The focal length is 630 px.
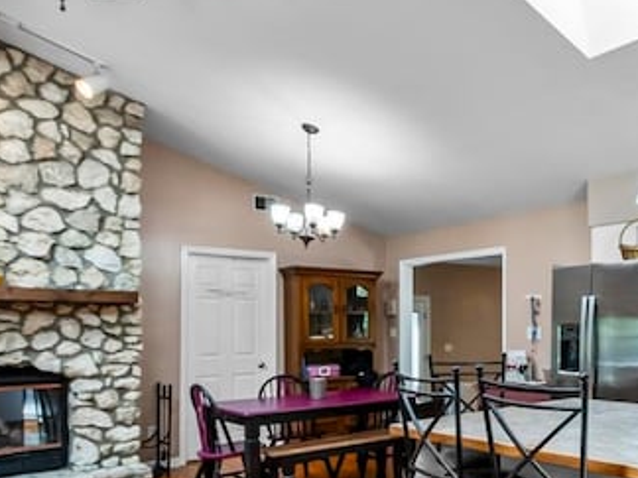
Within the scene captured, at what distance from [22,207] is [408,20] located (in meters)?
3.16

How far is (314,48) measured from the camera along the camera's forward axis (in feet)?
13.7

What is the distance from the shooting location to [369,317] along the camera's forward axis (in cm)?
704

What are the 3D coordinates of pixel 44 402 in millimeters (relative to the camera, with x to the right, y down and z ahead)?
(-2026, 1262, 5055)

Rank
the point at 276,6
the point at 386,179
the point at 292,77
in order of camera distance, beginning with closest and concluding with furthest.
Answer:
the point at 276,6, the point at 292,77, the point at 386,179

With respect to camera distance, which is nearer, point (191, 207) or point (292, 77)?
point (292, 77)

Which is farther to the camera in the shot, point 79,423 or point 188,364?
point 188,364

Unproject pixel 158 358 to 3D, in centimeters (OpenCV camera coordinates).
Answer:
(-144, 114, 606)

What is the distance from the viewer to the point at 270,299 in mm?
6680

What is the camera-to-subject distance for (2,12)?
4746mm

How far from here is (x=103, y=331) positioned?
522cm

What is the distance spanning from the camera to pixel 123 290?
526 cm

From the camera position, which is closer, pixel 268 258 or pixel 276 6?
pixel 276 6

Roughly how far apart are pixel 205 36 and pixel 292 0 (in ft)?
2.71

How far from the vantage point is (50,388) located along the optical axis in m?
5.03

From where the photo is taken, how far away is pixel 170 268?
6218mm

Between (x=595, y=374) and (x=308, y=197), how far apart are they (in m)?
3.46

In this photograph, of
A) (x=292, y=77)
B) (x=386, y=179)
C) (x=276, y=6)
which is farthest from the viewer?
(x=386, y=179)

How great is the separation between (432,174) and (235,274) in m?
2.29

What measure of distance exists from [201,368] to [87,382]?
131cm

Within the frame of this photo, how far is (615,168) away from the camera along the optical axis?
4.51 metres

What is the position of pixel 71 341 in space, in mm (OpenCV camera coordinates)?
(-1824, 807, 5099)

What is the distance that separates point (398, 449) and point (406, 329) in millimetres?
2587
